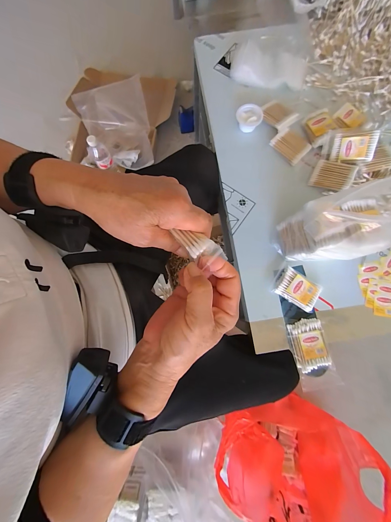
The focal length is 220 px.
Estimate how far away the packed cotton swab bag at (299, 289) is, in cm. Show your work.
Opposite edges: (276, 276), (317, 301)
Real span ≈ 8.8 cm
Span in pixels = sqrt((317 - 276)^2 + (301 - 276)^2) = 48 px
Distance = focal length * real span / span in pixels = 220 * 8.8 / 48 = 40.3 cm
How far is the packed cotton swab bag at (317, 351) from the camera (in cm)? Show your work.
Opposite edges: (301, 319), (325, 391)
Real span ≈ 13.4 cm
Span in pixels = sqrt((325 - 301)^2 + (391 - 319)^2) = 76 px
Distance = focal length * real span / span in pixels = 220 * 13.4 / 76 = 38.8 cm
